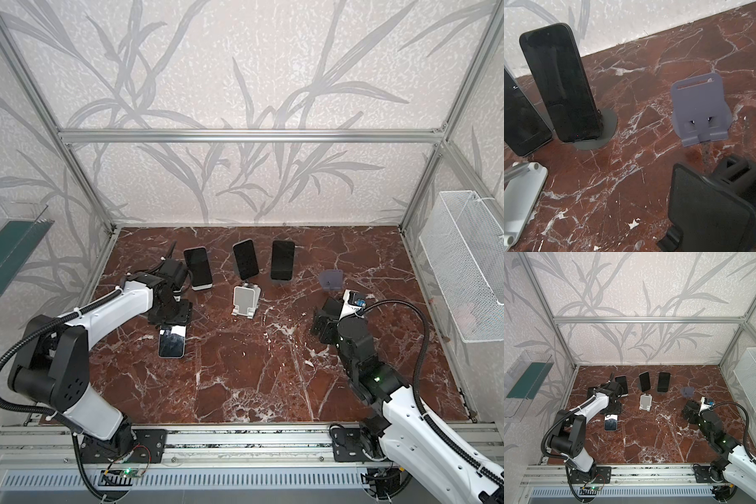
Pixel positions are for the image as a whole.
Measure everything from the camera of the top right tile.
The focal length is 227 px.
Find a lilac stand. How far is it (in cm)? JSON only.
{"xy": [701, 111], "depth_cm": 27.2}
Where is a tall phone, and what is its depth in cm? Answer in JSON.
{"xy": [558, 82], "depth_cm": 29.6}
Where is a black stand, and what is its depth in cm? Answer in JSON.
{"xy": [708, 218], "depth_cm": 17.7}
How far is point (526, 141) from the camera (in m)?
0.39
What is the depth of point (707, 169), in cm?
27.9
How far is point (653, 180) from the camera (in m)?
0.29
